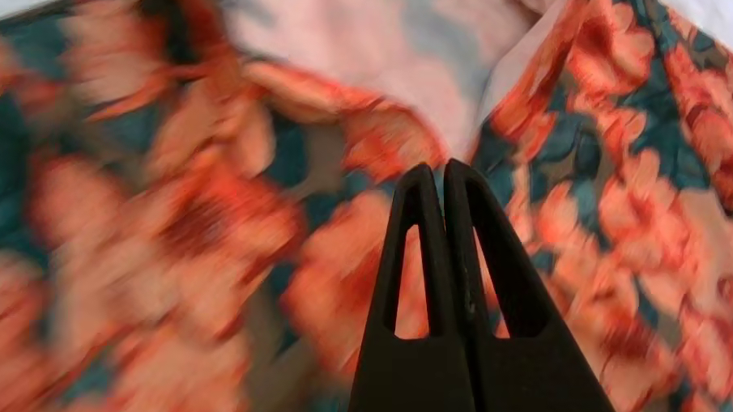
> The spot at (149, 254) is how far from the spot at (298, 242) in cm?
About 7.4 centimetres.
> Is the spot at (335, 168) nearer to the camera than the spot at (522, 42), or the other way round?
The spot at (335, 168).
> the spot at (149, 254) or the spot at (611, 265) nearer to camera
The spot at (149, 254).
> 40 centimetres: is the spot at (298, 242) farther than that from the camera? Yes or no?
No.
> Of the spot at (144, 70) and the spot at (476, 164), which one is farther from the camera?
The spot at (476, 164).
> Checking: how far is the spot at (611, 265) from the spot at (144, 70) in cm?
About 31.3 centimetres.
